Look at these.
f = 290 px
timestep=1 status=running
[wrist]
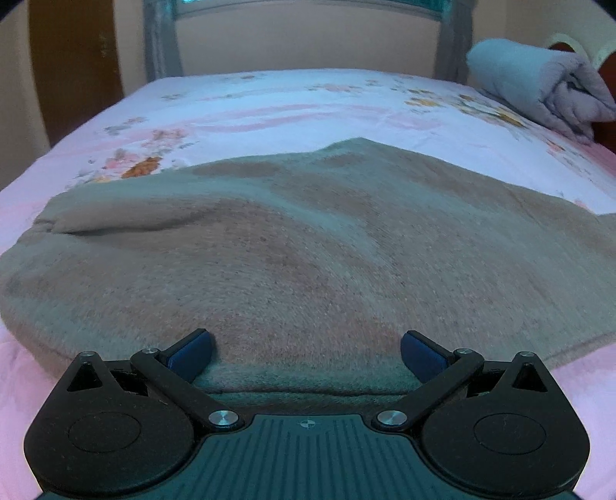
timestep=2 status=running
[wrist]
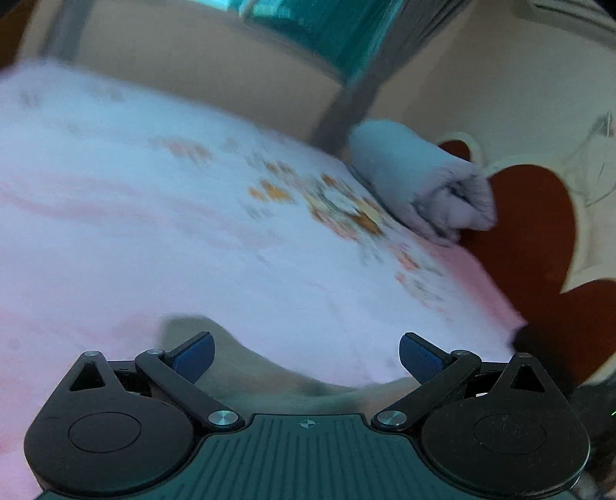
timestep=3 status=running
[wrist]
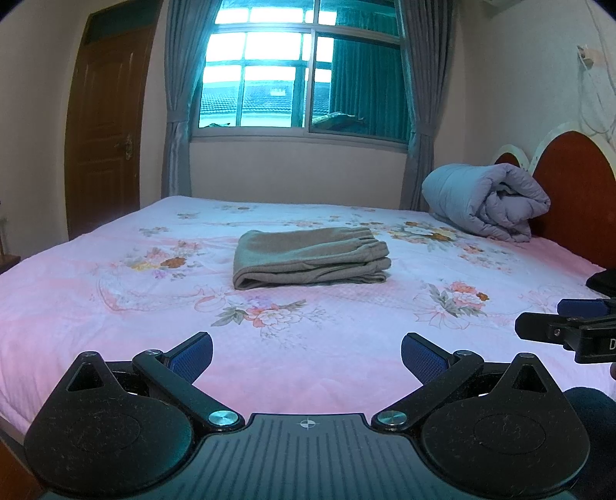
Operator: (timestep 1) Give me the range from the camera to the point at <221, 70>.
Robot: 1.261 metres
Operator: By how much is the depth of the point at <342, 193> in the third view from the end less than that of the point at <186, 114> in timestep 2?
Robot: 0.506 metres
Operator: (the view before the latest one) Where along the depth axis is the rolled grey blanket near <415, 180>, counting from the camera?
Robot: 0.838 metres
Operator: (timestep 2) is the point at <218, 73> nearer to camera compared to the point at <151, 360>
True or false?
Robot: False
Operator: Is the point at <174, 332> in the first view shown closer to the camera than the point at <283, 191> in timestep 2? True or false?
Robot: True
